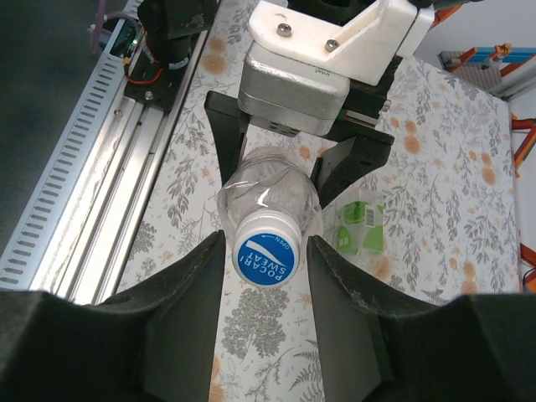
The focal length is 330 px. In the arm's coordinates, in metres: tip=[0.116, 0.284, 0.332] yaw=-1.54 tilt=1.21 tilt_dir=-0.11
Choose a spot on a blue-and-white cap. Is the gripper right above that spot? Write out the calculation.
Blue-and-white cap: pixel (265, 255)
Where the gripper would land: (265, 242)
Gap right in the image ≈ -0.002 m
Gap up in the image ≈ -0.007 m
Image right, in the arm's axes = (cos(yaw), sin(yaw)) = (cos(-1.54), sin(-1.54)) = (0.031, -1.000)
Image up, in the arm's axes = (-sin(yaw), cos(yaw)) = (1.000, 0.031)
Move = gap right × image right + gap up × image up = -0.002 × (0.031, -1.000) + (-0.007) × (1.000, 0.031) = (-0.007, 0.002) m
New position = tip + move = (0.116, 0.284) + (-0.007, 0.002) = (0.109, 0.286) m
Length of the move = √((-0.007)² + 0.002²) = 0.007 m
Lined up (within 0.02 m)? 0.007 < 0.02, so yes
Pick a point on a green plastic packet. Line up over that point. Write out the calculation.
Green plastic packet: pixel (362, 224)
Where the gripper would land: (265, 242)
Gap right in the image ≈ 0.245 m
Gap up in the image ≈ 0.091 m
Image right, in the arm's axes = (cos(yaw), sin(yaw)) = (cos(-1.54), sin(-1.54)) = (0.031, -1.000)
Image up, in the arm's axes = (-sin(yaw), cos(yaw)) = (1.000, 0.031)
Move = gap right × image right + gap up × image up = 0.245 × (0.031, -1.000) + 0.091 × (1.000, 0.031) = (0.099, -0.242) m
New position = tip + move = (0.116, 0.284) + (0.099, -0.242) = (0.215, 0.042) m
Length of the move = √(0.099² + (-0.242)²) = 0.261 m
Lined up before the move (within 0.02 m)? 0.261 ≥ 0.02, so no
